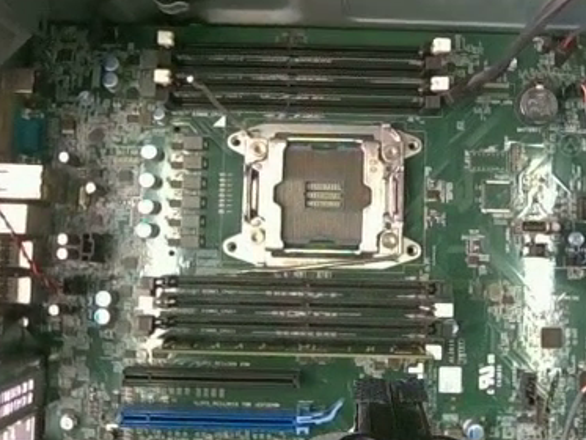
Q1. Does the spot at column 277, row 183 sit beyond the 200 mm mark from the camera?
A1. Yes.

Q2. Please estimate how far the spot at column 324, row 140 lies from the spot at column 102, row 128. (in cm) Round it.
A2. Around 12 cm, point to point.

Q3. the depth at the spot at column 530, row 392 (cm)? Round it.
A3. It's roughly 31 cm from the lens.

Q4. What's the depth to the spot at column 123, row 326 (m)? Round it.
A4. Approximately 0.33 m.

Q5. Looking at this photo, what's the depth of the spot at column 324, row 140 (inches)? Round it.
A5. The camera is 13 in from the spot at column 324, row 140.

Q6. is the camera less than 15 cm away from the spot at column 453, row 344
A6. No.

